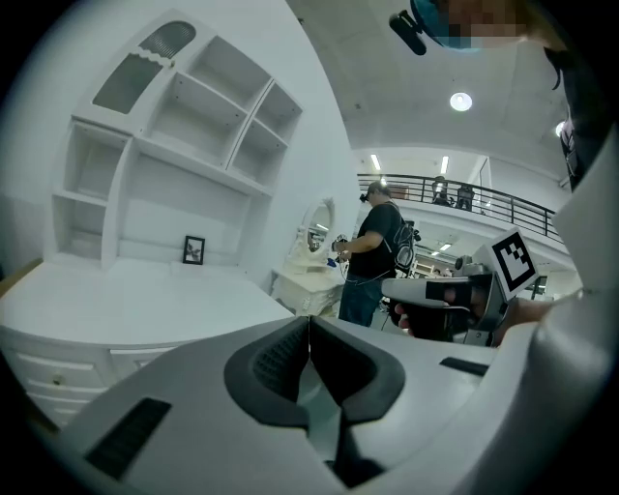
I'd like the distance from the camera to pixel x=243, y=173.
A: 21.0 centimetres
B: 87.6 centimetres
C: 179.2 centimetres
D: 42.9 centimetres
B: 87.6 centimetres
Compute the depth of pixel x=249, y=194 in camera coordinates.
A: 34.1 centimetres
B: 20.5 centimetres
C: 56.5 centimetres
D: 93.9 centimetres
D: 93.9 centimetres
What's the camera's distance to pixel x=424, y=219?
A: 607.4 centimetres
B: 414.8 centimetres
B: 414.8 centimetres
Nearer to camera: pixel x=442, y=225, or pixel x=321, y=322?
A: pixel x=321, y=322
B: pixel x=442, y=225
A: pixel x=321, y=322
What's the depth of pixel x=206, y=175 in this frame?
A: 39.9 centimetres
B: 191.8 centimetres
C: 113.6 centimetres
D: 67.3 centimetres
D: 67.3 centimetres
Can you estimate how far pixel x=206, y=175 is from pixel x=321, y=322?
A: 93.5 centimetres
B: 146.5 centimetres
C: 59.6 centimetres
A: 93.5 centimetres
